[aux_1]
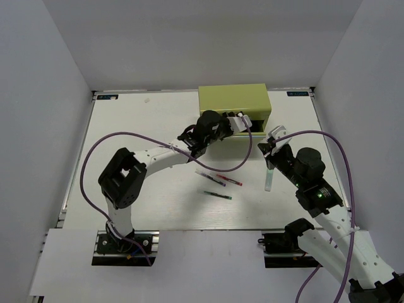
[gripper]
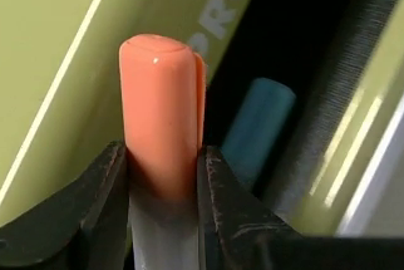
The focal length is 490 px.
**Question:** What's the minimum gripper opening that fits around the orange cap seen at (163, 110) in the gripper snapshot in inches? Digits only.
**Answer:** 0.8

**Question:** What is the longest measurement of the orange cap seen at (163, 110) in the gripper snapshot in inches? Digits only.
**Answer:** 1.7

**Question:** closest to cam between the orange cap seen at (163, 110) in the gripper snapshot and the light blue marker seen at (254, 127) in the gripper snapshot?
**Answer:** orange cap

